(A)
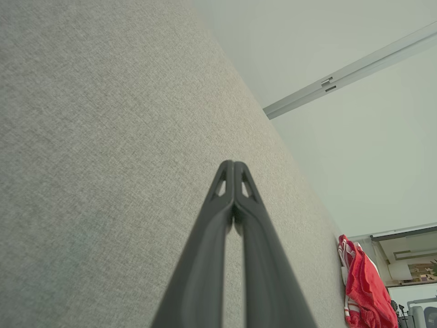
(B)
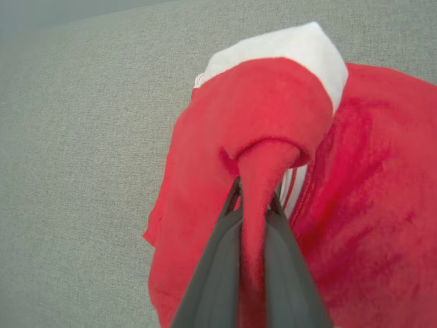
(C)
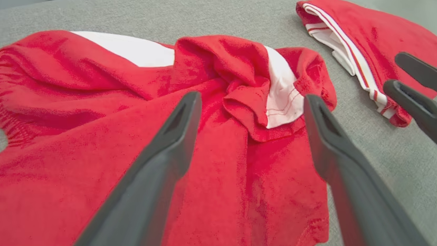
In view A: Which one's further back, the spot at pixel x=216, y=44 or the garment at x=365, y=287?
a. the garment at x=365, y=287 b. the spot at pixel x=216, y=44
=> a
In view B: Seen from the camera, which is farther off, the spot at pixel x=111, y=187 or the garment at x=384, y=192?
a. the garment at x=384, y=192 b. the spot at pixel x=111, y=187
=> b
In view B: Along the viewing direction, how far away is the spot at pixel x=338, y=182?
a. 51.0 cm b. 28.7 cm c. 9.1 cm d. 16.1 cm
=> d
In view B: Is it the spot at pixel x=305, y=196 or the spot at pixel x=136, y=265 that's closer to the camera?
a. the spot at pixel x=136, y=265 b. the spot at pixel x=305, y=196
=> b
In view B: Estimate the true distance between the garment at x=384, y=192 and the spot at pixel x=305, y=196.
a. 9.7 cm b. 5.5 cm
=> b
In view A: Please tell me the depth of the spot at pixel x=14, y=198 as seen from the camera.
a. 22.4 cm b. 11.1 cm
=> b
